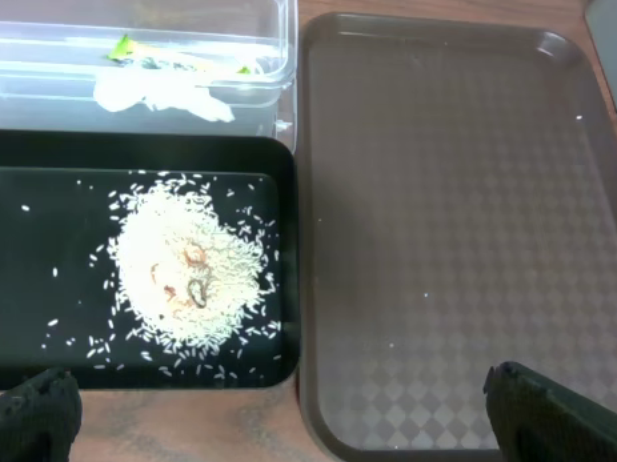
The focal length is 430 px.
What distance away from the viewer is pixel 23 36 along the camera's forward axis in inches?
15.07

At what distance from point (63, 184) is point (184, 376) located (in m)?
0.185

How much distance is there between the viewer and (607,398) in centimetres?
33.7

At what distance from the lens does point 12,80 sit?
27.9cm

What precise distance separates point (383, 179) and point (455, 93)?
0.128m

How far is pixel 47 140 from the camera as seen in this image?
0.320 m

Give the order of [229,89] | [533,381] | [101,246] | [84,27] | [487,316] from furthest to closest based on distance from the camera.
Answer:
[84,27] > [487,316] > [101,246] > [229,89] > [533,381]

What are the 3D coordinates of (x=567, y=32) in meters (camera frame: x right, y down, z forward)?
(0.283, -0.218, 0.493)

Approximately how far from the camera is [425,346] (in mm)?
333

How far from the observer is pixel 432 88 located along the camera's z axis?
1.417 ft

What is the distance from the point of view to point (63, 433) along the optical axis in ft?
0.281

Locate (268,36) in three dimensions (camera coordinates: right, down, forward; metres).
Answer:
(-0.037, -0.177, 0.392)

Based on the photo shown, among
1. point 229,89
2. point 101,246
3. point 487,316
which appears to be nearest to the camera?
point 229,89

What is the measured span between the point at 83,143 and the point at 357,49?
0.901 feet

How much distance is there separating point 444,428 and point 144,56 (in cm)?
38.5

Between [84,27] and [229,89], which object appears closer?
[229,89]

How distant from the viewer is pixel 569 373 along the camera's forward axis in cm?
34.1

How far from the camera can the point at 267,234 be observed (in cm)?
35.0

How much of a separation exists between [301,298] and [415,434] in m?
0.125

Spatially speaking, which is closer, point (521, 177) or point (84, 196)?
point (84, 196)

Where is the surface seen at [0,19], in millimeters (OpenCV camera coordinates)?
(-277, -191, 370)

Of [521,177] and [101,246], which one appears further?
[521,177]

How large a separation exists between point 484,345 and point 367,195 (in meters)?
0.151
